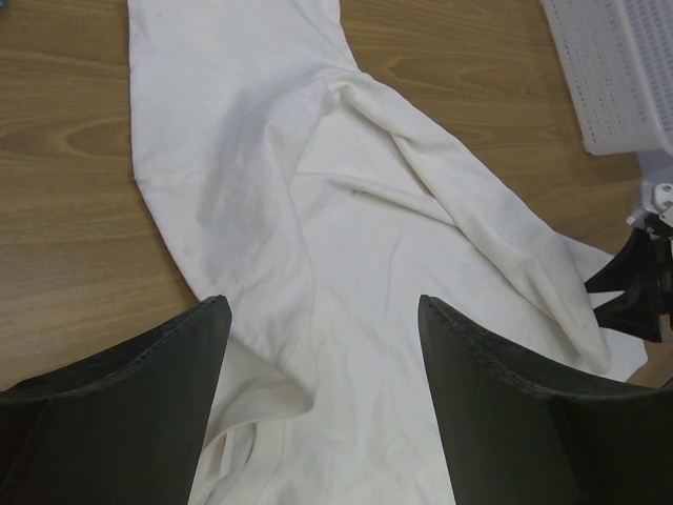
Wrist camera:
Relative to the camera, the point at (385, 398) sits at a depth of 336 millimetres.
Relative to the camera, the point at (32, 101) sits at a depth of 244 millimetres.
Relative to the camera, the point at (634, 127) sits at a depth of 536 millimetres.
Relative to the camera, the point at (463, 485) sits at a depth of 101 millimetres.
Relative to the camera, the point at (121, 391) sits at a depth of 77 millimetres.
